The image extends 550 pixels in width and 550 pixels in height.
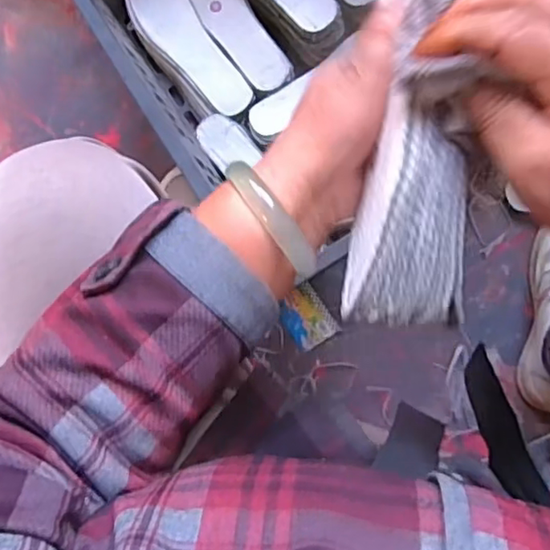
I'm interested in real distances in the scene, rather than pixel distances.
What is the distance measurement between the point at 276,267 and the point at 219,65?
0.522 metres

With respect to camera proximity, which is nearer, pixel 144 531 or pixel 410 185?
pixel 144 531

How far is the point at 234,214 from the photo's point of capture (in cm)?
30.8

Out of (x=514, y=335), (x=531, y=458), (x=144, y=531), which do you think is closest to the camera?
(x=144, y=531)

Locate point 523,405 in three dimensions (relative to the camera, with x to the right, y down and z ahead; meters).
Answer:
(0.303, 0.155, 0.774)

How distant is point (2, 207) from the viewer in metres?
0.337

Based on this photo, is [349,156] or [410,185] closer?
[410,185]

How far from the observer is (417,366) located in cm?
80.0

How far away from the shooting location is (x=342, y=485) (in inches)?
10.57

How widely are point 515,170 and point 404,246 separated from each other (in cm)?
5.7

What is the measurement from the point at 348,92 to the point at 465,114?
0.060m

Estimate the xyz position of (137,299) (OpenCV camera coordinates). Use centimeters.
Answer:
(-7.0, 1.1, 29.9)

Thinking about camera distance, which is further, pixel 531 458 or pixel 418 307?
pixel 531 458

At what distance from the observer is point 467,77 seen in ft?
0.849

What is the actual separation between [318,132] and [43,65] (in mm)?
673

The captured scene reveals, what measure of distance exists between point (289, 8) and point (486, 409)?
52.0 centimetres

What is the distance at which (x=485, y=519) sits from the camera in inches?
9.76

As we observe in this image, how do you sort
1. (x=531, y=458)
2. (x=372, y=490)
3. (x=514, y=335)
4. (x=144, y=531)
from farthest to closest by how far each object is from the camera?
(x=514, y=335) → (x=531, y=458) → (x=372, y=490) → (x=144, y=531)

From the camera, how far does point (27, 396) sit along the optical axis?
28.3 centimetres

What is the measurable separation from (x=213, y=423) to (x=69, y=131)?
1.927ft

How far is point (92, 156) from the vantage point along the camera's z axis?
1.171 ft

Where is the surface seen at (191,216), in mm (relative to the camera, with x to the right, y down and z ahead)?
(-45, -32, 309)

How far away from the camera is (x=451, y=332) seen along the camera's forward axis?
0.789 m
